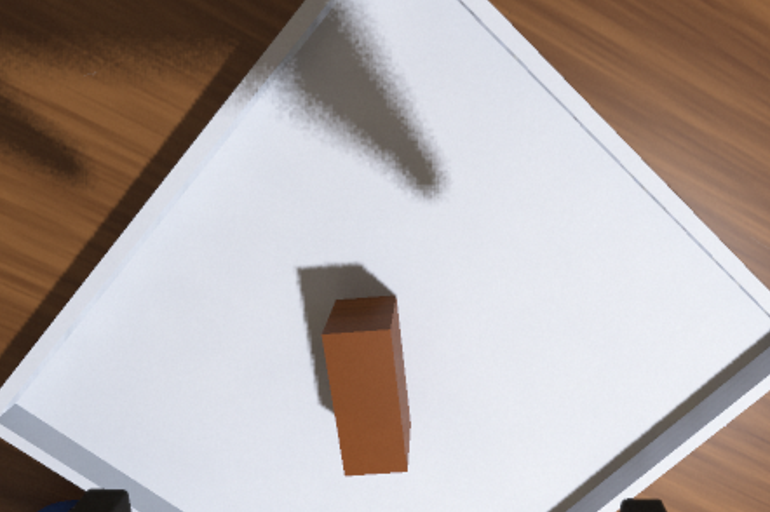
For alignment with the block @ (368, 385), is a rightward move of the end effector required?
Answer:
No.
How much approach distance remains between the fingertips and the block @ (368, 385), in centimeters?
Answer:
7.3 cm more.
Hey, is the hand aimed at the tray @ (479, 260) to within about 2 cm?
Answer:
No.
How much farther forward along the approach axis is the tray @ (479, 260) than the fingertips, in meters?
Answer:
0.100 m from the fingertips.
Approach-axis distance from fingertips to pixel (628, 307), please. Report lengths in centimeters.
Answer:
Around 10.1 cm forward.
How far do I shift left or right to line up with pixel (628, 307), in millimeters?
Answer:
Looks like 83 mm to the right.
